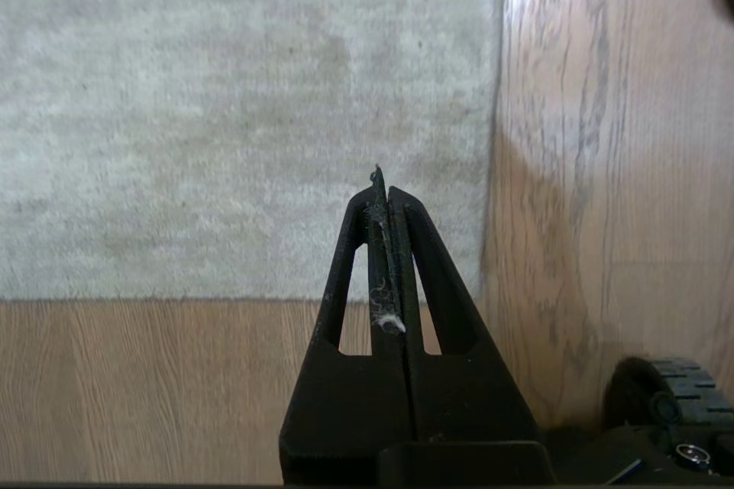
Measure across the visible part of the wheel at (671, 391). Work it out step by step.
True span ≈ 11.4 cm
Endpoints: (606, 393), (720, 391)
Apparent span = √((720 − 606)² + (393 − 391)²) = 114 px
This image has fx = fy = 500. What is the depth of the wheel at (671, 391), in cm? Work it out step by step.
Depth = focal length × true span ÷ apparent span = 500 × 11.4 ÷ 114 = 50.0 cm
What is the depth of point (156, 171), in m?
0.55
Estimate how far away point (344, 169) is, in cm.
53.7
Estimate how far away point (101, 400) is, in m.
0.61
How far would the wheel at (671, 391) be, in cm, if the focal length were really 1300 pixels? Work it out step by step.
Depth = focal length × true span ÷ apparent span = 1300 × 11.4 ÷ 114 = 130.0 cm
